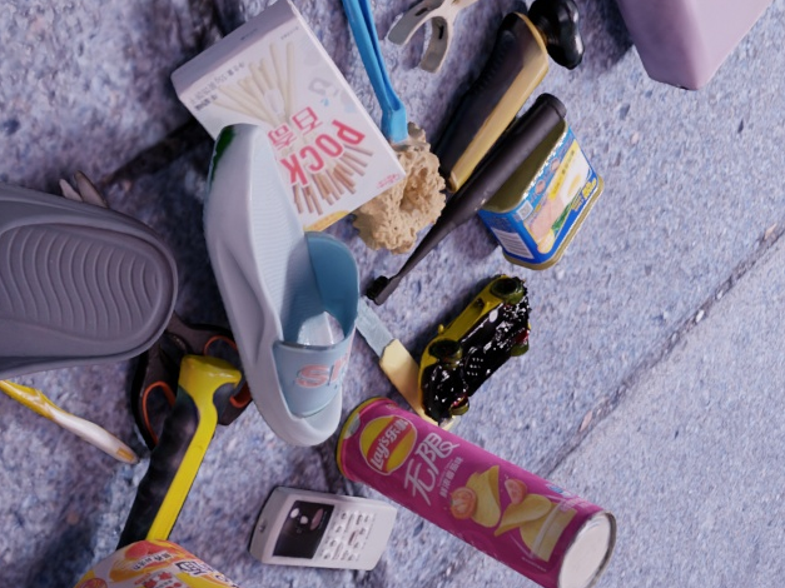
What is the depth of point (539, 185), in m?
0.897
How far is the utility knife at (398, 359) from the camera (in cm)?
91.5
